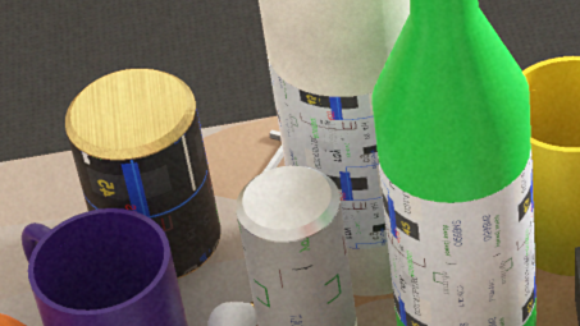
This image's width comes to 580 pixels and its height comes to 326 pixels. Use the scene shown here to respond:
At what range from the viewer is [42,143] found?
2489mm

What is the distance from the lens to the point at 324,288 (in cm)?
91.5

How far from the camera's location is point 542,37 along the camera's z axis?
8.295 feet

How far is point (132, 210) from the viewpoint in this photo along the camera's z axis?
1004 mm

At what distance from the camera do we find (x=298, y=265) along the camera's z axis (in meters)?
0.897

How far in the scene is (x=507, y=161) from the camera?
0.856 metres

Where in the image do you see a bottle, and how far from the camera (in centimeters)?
(453,156), 84.1 centimeters

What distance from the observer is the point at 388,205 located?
896 millimetres

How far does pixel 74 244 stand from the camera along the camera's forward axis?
0.988m
